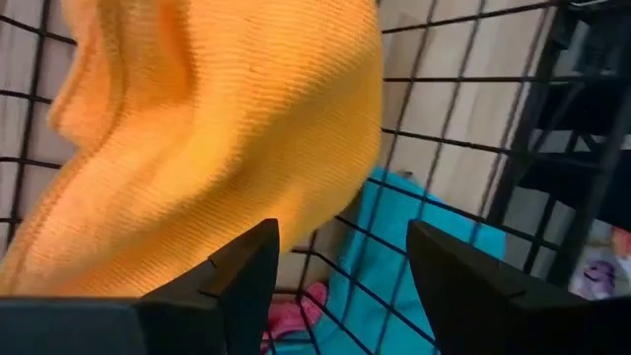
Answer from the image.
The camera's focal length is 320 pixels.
<question>Which way along the left-right axis of the frame is the hand from the pink towel seen at (286,320)?</question>
<answer>Right.</answer>
<question>Would the gripper fingertips be able to reach the blue towel seen at (376,269) by moving at most 20 centimeters in a straight line?</question>
<answer>Yes.</answer>
